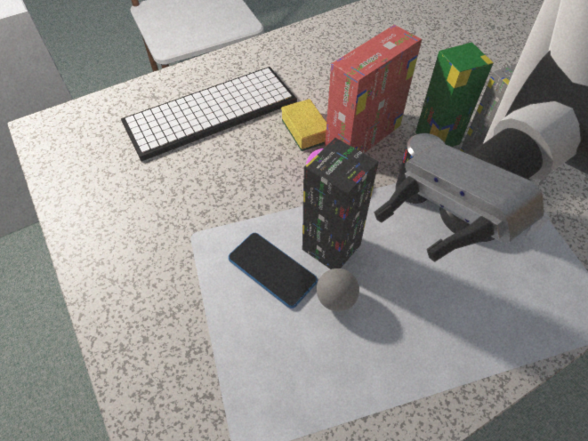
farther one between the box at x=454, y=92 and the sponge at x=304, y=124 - The sponge
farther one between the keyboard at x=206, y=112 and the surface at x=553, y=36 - The keyboard at x=206, y=112
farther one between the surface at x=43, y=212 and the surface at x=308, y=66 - The surface at x=308, y=66
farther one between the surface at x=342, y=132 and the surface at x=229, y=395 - The surface at x=342, y=132
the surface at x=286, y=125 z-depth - 96.2 cm
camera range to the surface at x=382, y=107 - 85.9 cm
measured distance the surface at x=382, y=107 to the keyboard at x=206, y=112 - 37.0 cm
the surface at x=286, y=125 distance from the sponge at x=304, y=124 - 5.3 cm
